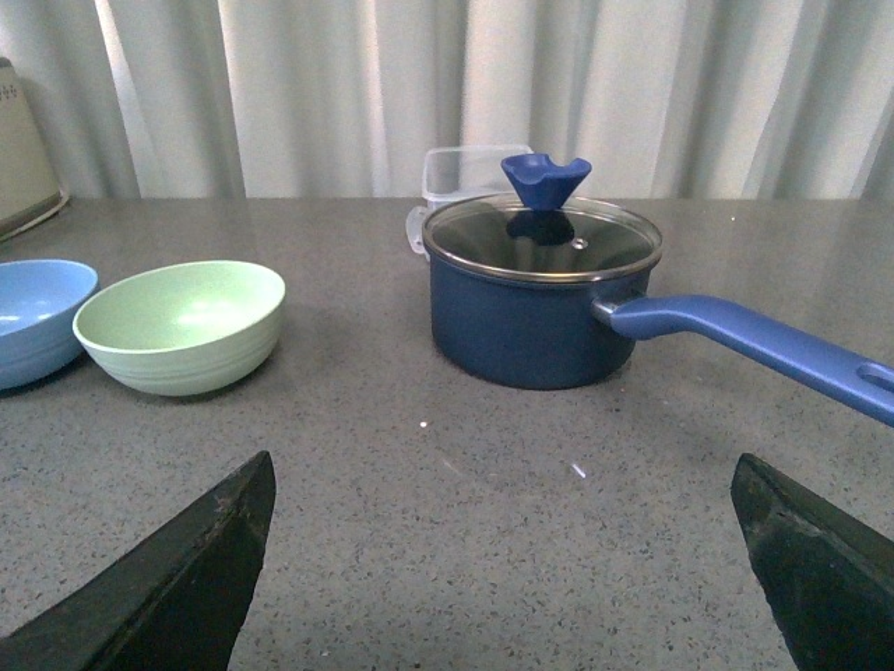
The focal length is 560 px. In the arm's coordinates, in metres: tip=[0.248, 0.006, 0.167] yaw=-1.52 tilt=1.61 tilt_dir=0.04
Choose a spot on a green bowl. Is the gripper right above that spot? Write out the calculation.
Green bowl: at (185, 329)
Spot straight below the gripper: below the picture
Error right in the picture ~ -0.217 m
Error up in the picture ~ 0.310 m
Picture right, in the arm's axes = (cos(yaw), sin(yaw)) = (cos(-1.52), sin(-1.52)) = (0.051, -0.999)
Picture up, in the arm's axes = (-sin(yaw), cos(yaw)) = (0.999, 0.051)
Move = error right * picture right + error up * picture up = -0.217 * (0.051, -0.999) + 0.310 * (0.999, 0.051) = (0.299, 0.233) m
Target = tip + move = (0.248, 0.006) + (0.299, 0.233) = (0.547, 0.239) m
Length of the move = sqrt(0.299**2 + 0.233**2) = 0.379 m
Lined up (within 0.02 m)? 0.379 >= 0.02, so no
